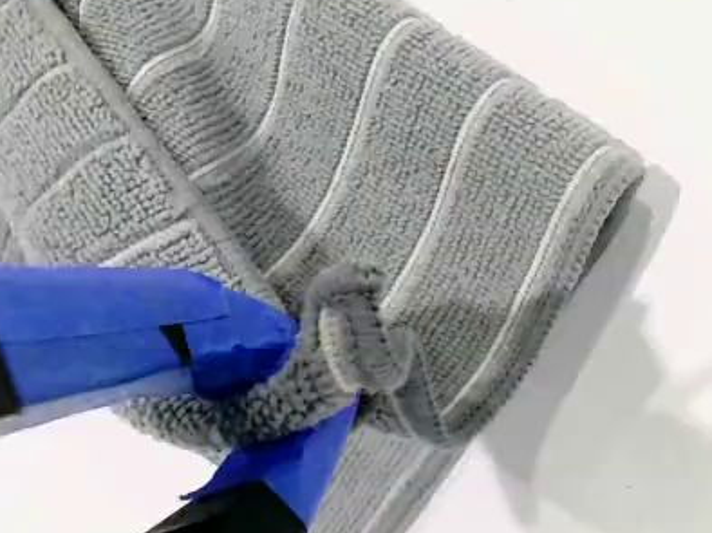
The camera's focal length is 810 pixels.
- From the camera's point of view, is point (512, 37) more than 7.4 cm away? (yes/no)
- yes
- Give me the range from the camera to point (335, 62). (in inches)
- 7.4 in
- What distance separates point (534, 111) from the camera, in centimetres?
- 16.3 cm
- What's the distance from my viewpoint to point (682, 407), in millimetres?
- 172 mm
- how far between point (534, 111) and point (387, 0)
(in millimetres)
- 42 mm
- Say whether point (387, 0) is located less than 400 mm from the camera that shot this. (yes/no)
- yes
